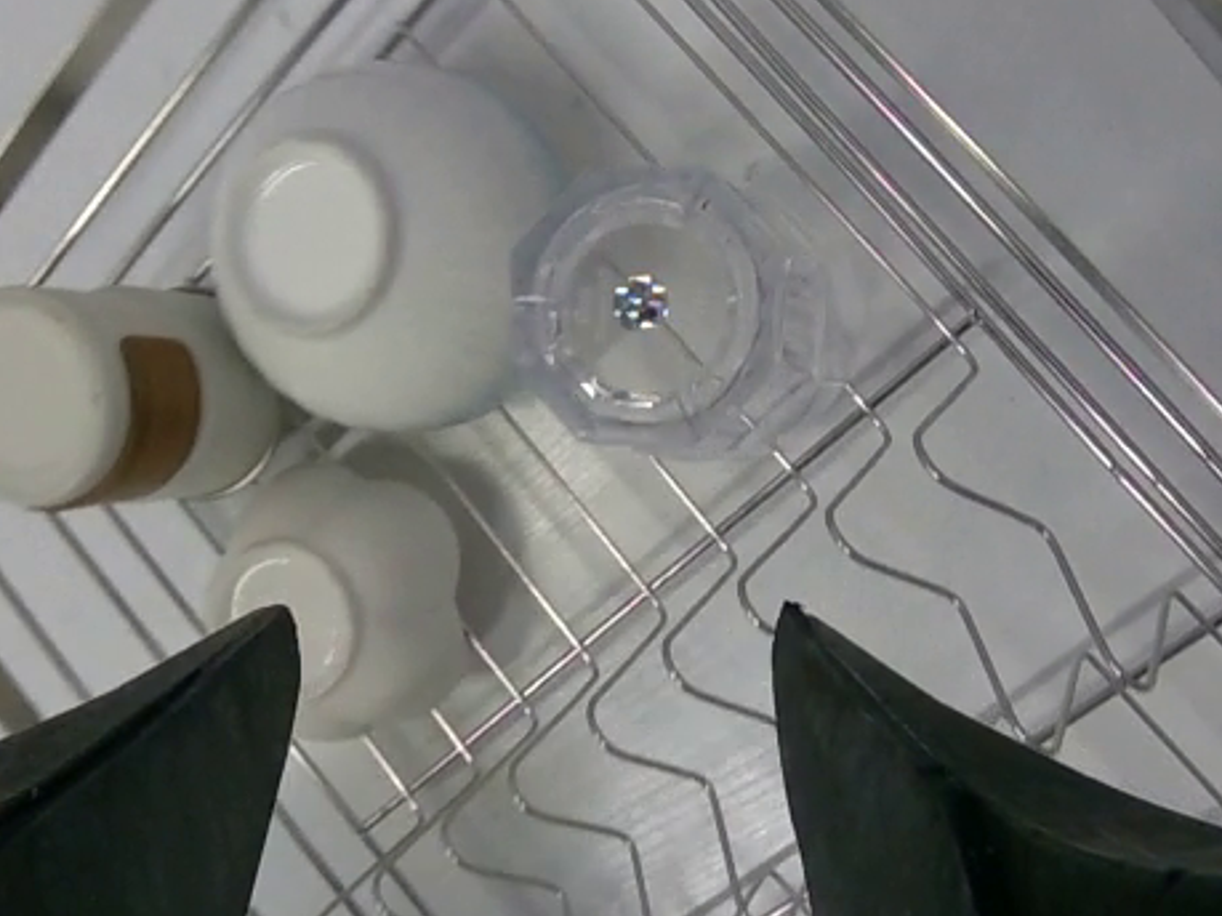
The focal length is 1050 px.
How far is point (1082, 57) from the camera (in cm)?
30.4
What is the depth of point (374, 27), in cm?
36.8
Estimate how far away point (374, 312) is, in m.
0.29
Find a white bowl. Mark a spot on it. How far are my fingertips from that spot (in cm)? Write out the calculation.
Where the fingertips would meet: at (528, 636), depth ≈ 14.9 cm
White bowl: at (382, 190), depth ≈ 28.4 cm
Forward = object depth - fingertip depth = 28.4 - 14.9 = 13.5 cm
Right of the fingertips ≈ -4.5 cm
Down from the fingertips ≈ -10.4 cm
Straight-line distance = √(forward² + right² + down²) = √(13.5² + (-4.5)² + (-10.4)²) = 17.6 cm
